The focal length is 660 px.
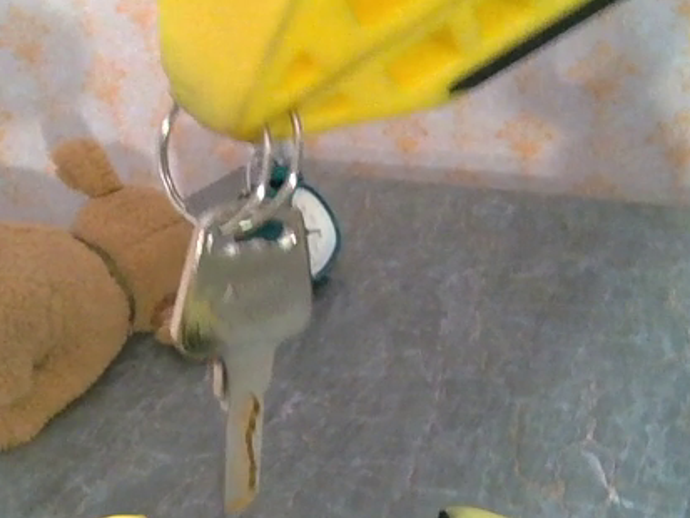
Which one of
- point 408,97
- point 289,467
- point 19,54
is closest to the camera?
point 408,97

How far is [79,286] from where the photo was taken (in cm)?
43.3

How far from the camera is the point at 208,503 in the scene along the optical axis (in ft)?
1.143

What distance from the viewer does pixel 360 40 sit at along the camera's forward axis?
0.080m

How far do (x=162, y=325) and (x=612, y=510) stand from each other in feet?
1.075

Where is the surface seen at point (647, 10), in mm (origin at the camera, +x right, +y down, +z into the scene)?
(250, -205, 584)

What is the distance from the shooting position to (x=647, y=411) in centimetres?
37.0

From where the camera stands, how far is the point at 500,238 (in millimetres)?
576

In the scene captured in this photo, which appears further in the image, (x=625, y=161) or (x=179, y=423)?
(x=625, y=161)

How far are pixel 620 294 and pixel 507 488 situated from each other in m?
0.200

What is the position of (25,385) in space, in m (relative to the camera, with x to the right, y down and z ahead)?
(-0.203, 0.080, 0.396)

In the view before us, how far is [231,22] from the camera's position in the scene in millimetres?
76

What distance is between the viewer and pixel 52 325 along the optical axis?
41.0 centimetres

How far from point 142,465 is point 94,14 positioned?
49.4 centimetres

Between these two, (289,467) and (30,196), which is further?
(30,196)

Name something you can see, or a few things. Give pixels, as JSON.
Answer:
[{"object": "ring", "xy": [167, 181]}]

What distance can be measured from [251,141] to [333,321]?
16.32 inches

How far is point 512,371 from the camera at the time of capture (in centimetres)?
41.6
